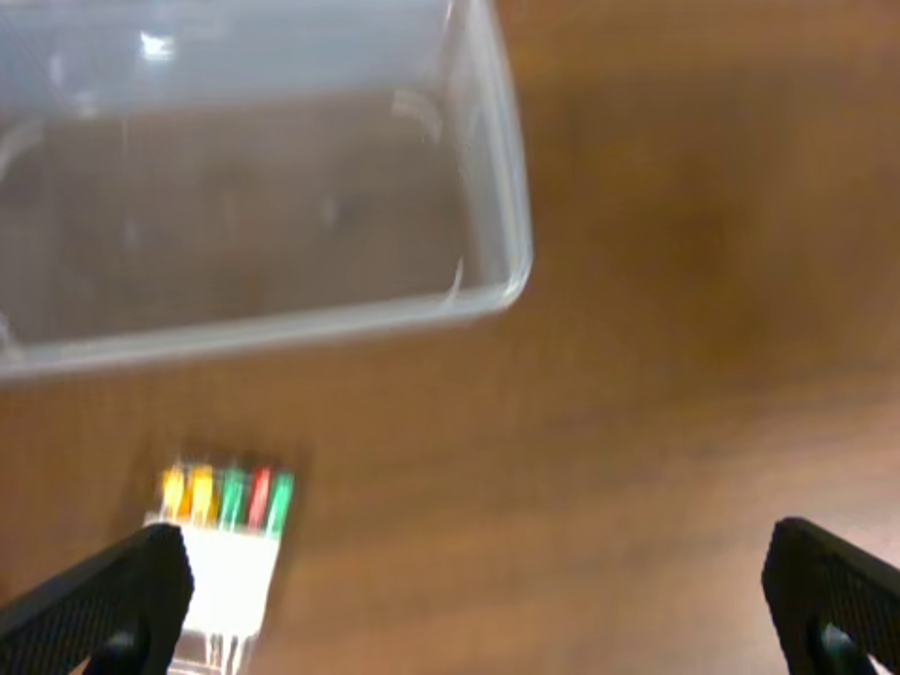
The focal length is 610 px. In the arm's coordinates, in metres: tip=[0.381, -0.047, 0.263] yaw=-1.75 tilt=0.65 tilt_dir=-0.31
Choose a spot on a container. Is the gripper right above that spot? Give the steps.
Container: at (210, 177)
Spot straight below the gripper: (434, 483)
Gap right in the picture ≈ -0.143 m
Gap up in the picture ≈ 0.184 m
Picture right, in the arm's axes = (cos(yaw), sin(yaw)) = (cos(-1.75), sin(-1.75)) = (-0.178, -0.984)
Picture up, in the arm's axes = (-sin(yaw), cos(yaw)) = (0.984, -0.178)
Move = gap right · picture right + gap up · picture up = -0.143 · (-0.178, -0.984) + 0.184 · (0.984, -0.178) = (0.207, 0.108) m
Goal = tip + move = (0.381, -0.047) + (0.207, 0.108) = (0.588, 0.061) m
Length of the move = √(0.207² + 0.108²) = 0.233 m
Lined up (within 0.02 m)? 0.233 ≥ 0.02, so no
